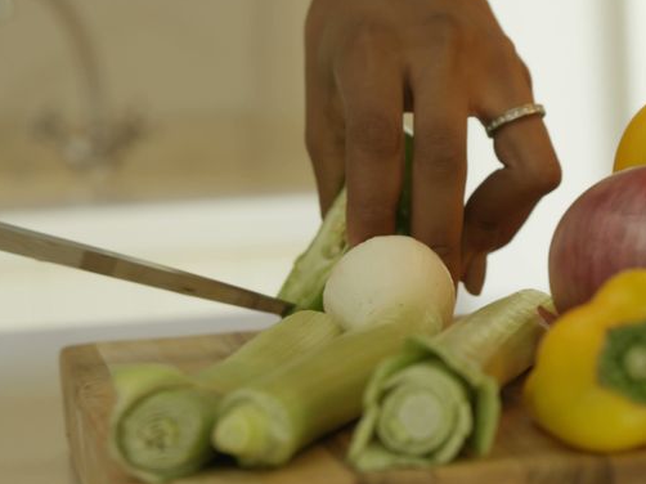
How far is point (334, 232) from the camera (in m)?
0.885
